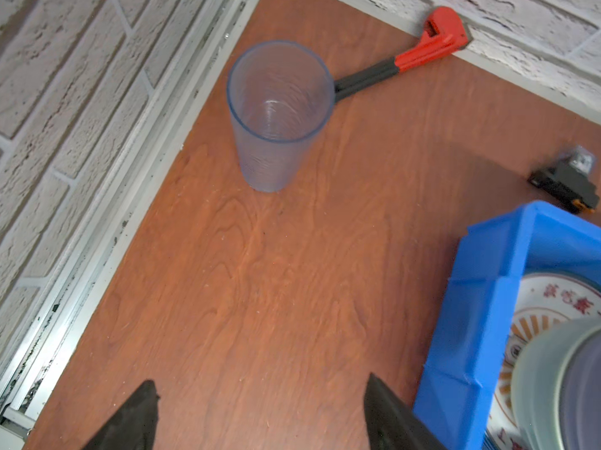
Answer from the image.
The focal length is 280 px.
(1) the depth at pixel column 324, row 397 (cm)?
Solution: approximately 32cm
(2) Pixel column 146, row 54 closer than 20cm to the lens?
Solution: no
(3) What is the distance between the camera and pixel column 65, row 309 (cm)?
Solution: approximately 30cm
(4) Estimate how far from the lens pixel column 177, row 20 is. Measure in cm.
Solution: approximately 37cm
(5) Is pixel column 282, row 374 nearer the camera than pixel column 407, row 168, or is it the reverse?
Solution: pixel column 282, row 374
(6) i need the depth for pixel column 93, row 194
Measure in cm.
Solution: approximately 34cm
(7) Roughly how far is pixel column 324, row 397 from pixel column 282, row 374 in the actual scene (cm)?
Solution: approximately 5cm
